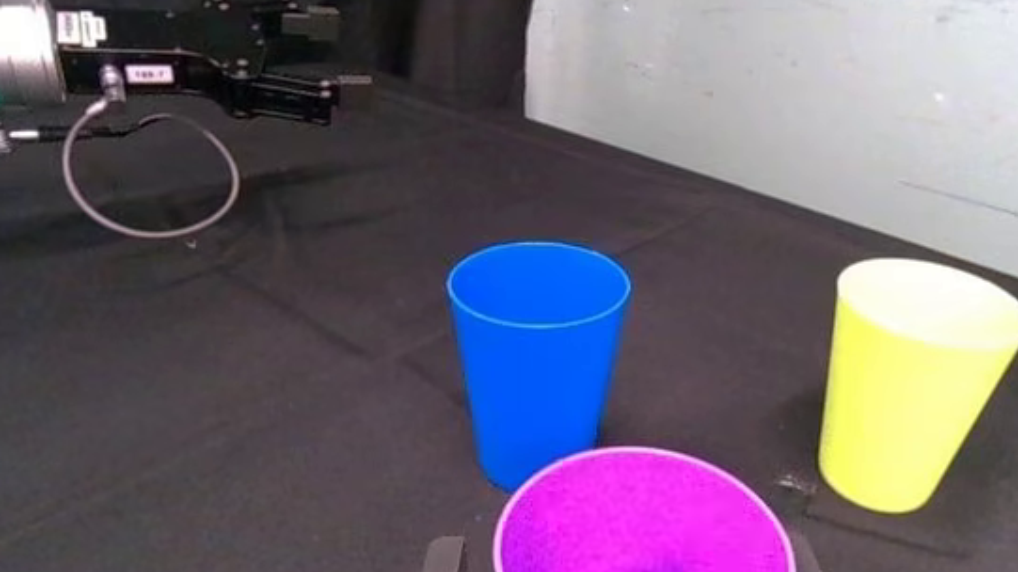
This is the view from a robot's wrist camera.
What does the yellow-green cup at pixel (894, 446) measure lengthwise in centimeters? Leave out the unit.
9.5

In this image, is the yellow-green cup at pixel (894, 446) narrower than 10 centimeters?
yes

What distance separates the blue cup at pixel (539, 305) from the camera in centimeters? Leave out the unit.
30.0

